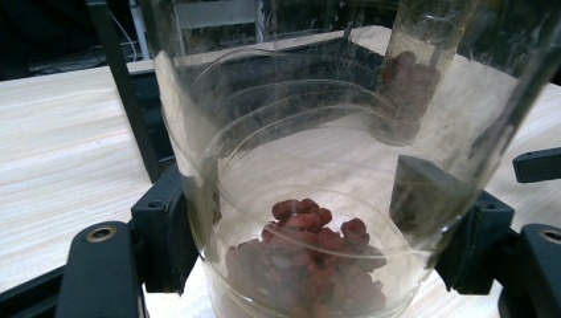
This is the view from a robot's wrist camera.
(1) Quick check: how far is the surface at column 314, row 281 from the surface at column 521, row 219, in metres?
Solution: Around 0.251 metres, point to point.
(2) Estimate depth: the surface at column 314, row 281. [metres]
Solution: It's roughly 0.066 metres from the lens.
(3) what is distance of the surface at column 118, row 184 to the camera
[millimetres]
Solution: Close to 238 millimetres.
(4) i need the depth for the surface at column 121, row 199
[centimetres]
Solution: 22.6 centimetres.
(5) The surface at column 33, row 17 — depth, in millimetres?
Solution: Around 1680 millimetres.
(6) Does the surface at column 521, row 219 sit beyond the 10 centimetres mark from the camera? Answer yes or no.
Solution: Yes
